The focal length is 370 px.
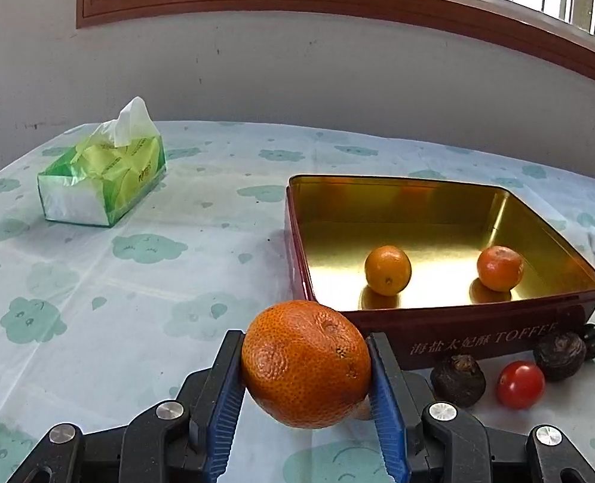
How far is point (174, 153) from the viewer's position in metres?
0.50

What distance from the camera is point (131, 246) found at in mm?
303

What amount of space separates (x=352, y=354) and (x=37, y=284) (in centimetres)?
27.2

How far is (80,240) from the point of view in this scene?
305mm

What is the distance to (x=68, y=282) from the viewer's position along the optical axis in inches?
10.00

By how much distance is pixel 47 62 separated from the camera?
0.70m

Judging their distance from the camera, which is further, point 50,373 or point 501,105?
point 501,105

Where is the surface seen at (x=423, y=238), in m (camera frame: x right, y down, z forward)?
(0.122, -0.003, 0.343)

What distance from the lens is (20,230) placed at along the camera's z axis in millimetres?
309

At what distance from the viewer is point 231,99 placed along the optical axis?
28.90 inches

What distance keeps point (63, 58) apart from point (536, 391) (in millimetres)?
1049

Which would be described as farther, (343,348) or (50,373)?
(50,373)

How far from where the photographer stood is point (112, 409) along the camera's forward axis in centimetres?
16.9

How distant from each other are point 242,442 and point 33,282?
0.22m

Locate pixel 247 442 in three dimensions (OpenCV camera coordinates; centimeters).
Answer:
(-2.6, 10.1, 16.5)

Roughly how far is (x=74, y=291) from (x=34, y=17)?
89.3cm

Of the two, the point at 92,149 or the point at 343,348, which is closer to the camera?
the point at 343,348

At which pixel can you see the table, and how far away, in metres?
[3, 294], 0.230 metres
